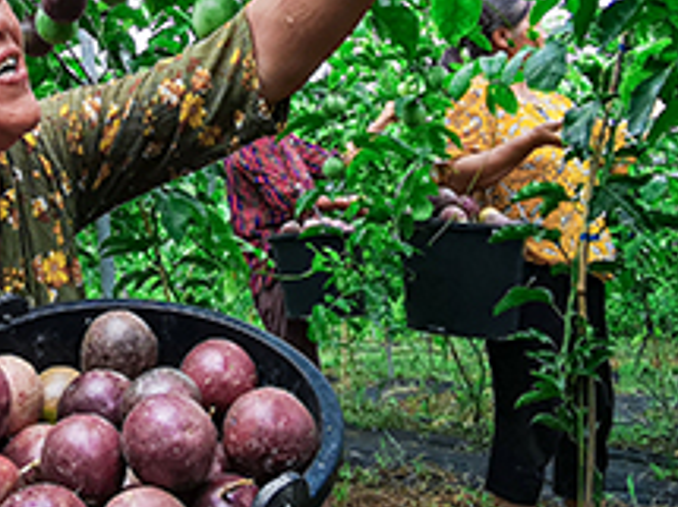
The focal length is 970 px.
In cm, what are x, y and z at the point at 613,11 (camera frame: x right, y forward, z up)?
(38, 143, 35)

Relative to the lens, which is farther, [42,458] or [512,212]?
[512,212]

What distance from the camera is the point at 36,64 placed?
2.25m

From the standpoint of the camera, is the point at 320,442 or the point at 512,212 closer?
the point at 320,442

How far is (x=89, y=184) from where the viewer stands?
61.9 inches

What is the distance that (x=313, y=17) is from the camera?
1.40 meters

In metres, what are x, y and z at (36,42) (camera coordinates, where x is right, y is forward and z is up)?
(-0.65, 1.98, 0.45)

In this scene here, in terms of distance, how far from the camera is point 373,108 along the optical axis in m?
3.41

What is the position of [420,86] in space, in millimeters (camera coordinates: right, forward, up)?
(231, 2913, 501)

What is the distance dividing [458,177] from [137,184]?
1665 mm

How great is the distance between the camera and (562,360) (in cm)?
207

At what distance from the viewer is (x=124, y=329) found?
1156 millimetres

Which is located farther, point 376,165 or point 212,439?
point 376,165

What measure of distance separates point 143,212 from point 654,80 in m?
1.61

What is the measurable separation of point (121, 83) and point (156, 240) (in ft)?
3.42

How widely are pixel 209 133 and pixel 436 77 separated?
121 cm

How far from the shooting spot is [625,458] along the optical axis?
5.33 m

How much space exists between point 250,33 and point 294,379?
1.89 feet

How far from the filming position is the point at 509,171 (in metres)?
3.10

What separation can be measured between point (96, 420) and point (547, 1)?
113cm

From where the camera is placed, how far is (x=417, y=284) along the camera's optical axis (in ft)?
9.50
